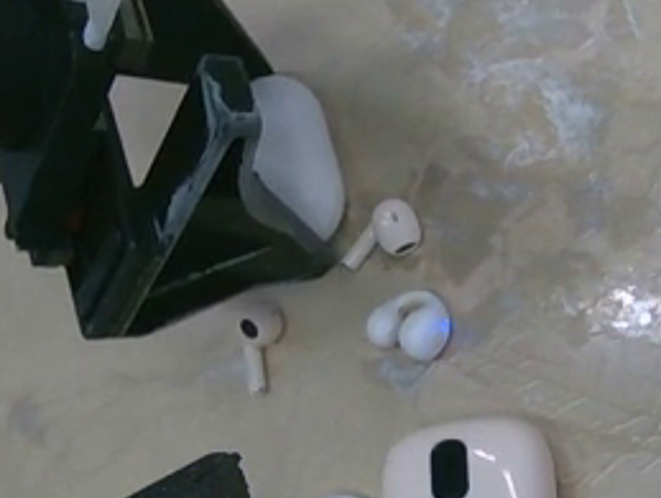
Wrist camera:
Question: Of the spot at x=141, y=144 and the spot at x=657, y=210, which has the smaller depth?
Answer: The spot at x=657, y=210

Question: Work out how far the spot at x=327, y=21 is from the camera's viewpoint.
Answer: About 39.1 centimeters

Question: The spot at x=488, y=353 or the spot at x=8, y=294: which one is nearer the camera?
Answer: The spot at x=488, y=353

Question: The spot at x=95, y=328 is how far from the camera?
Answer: About 30.4 centimeters

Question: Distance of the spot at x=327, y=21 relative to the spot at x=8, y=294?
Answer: About 17.0 centimeters

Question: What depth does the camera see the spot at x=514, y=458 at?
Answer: About 27.8 centimeters

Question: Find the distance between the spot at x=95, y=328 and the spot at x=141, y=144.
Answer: About 13.5 centimeters

